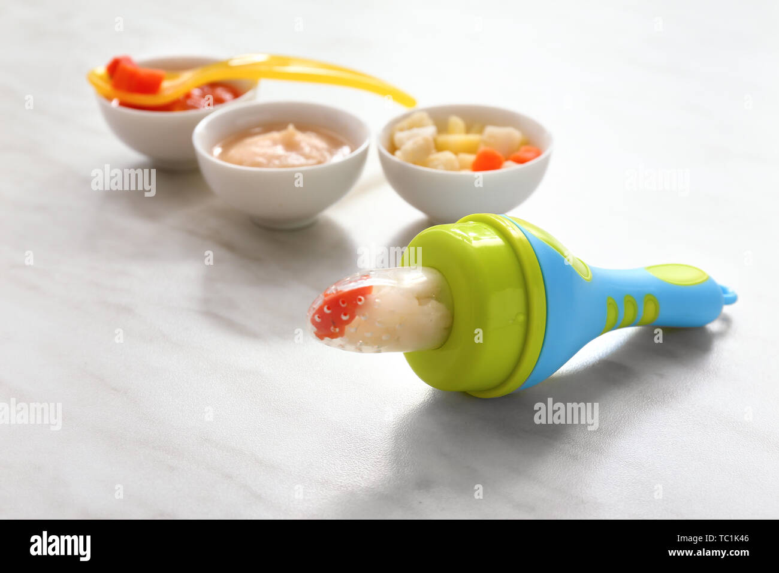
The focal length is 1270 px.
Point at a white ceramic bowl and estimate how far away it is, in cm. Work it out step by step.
Pixel: (281, 184)
Opposite edges: (197, 159), (364, 165)
Span in the image = sqrt((364 - 197)^2 + (165 - 159)^2) = 167 px
Real span ≈ 7.0 cm
Depth = focal length * real span / span in the image = 1270 * 7.0 / 167 = 53.2 cm
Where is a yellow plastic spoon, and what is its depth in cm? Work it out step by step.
Pixel: (248, 72)
Opposite edges: (91, 82), (407, 93)
Span in the image = sqrt((407 - 91)^2 + (93 - 82)^2) = 316 px
Real span ≈ 14.5 cm
Depth = focal length * real span / span in the image = 1270 * 14.5 / 316 = 58.3 cm
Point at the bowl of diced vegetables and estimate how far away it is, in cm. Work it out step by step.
Pixel: (464, 159)
Opposite edges: (380, 159), (548, 159)
Span in the image = 548 - 380 = 168 px
Real span ≈ 7.1 cm
Depth = focal length * real span / span in the image = 1270 * 7.1 / 168 = 53.7 cm
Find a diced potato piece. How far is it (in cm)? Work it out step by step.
Pixel: (413, 134)
Opposite edges: (392, 140), (437, 127)
Span in the image = sqrt((437 - 392)^2 + (140 - 127)^2) = 47 px
Real span ≈ 2.0 cm
Depth = focal length * real span / span in the image = 1270 * 2.0 / 47 = 54.0 cm
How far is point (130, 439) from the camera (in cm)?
43.8
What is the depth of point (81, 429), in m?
0.442
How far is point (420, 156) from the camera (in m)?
0.534
